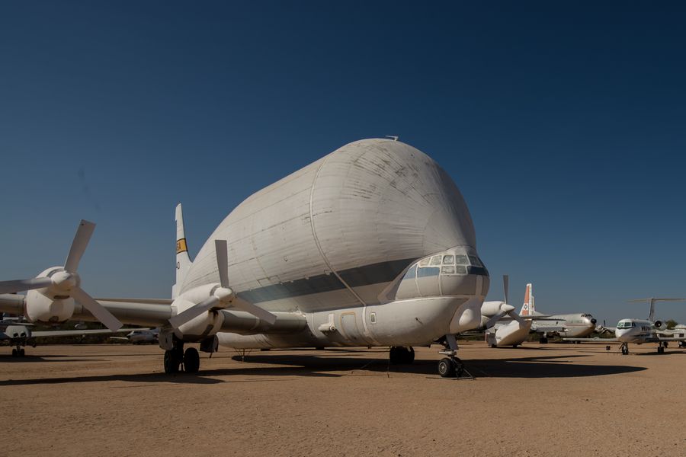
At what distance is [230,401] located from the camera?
1116 cm

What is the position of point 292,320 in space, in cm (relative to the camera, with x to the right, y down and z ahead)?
(-207, 375, 2039)

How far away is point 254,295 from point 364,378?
8536 mm

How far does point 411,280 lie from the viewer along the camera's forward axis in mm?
16594

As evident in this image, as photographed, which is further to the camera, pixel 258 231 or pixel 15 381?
pixel 258 231

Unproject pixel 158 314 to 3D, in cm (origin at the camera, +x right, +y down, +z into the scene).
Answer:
(-656, 307, 1770)

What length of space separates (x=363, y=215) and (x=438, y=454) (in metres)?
12.0

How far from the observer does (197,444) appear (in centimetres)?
694

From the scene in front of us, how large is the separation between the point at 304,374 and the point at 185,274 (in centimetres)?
1598

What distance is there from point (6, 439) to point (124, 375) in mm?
11711

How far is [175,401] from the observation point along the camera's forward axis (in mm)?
11266

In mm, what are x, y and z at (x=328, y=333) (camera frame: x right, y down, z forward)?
(-550, 4088, 19453)

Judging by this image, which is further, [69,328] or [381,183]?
[69,328]

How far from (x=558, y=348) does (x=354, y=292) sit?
115 feet

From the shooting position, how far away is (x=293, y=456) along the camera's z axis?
6262mm

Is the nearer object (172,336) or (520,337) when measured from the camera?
(172,336)

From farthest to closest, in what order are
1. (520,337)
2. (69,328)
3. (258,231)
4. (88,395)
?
(69,328) → (520,337) → (258,231) → (88,395)

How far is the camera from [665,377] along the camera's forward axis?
1747 cm

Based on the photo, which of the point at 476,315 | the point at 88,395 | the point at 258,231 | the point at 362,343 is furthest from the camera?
the point at 258,231

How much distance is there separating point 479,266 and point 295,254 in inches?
292

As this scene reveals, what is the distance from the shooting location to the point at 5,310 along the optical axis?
15.1 m

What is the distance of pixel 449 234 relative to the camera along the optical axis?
17094mm

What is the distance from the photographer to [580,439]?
7.32m
